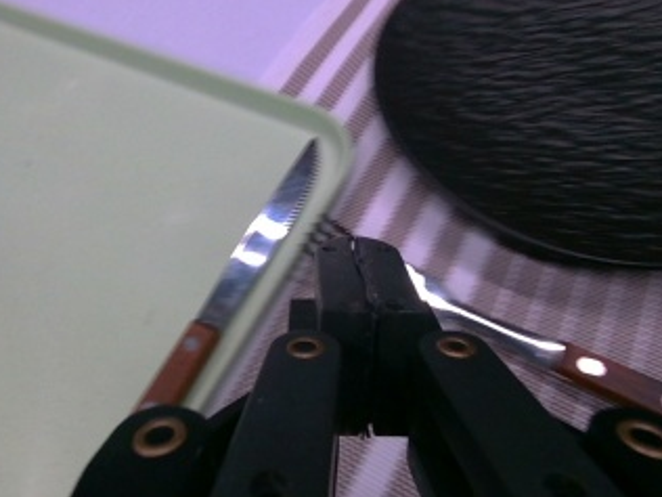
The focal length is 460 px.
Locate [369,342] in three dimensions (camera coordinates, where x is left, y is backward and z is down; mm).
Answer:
(-6, -77, 16)

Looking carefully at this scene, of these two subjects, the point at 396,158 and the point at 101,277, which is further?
the point at 396,158

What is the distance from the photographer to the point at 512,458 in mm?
50

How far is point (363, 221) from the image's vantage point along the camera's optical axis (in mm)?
210

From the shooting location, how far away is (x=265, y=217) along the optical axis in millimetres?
209

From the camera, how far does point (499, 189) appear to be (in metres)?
0.193

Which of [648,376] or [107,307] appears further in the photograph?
[107,307]

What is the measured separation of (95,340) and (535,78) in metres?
0.242

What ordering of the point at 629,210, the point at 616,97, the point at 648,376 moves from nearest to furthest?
the point at 648,376 < the point at 629,210 < the point at 616,97

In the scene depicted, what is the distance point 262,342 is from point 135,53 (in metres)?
0.194

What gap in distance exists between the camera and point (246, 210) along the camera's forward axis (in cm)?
21.4

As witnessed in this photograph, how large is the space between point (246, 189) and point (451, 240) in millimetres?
99

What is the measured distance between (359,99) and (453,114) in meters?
0.054

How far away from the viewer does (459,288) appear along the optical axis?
0.191 meters

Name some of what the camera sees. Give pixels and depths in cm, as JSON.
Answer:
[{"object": "fork", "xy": [541, 351], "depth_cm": 17.3}]

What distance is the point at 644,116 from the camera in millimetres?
215

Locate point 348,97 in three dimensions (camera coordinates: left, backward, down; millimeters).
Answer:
(-9, -248, -82)

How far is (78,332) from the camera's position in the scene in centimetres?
19.2
